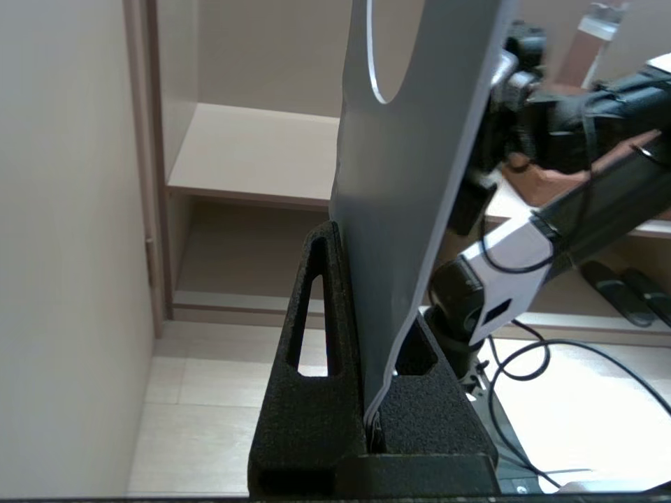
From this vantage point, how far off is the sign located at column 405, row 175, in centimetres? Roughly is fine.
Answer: Close to 8 centimetres.
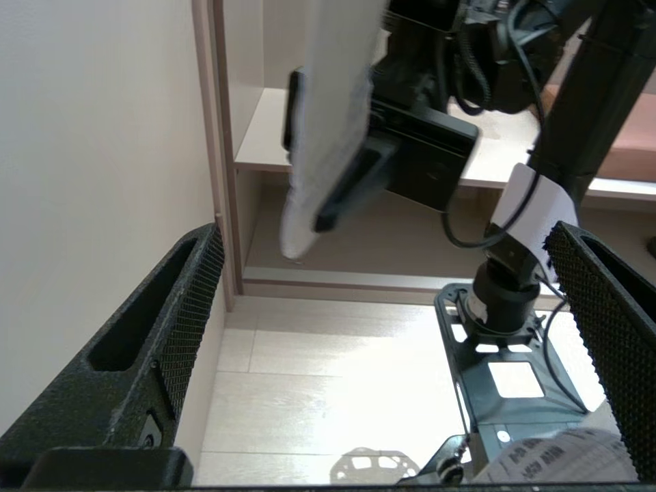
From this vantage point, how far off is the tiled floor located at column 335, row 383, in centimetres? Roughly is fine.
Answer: Close to 104 centimetres.
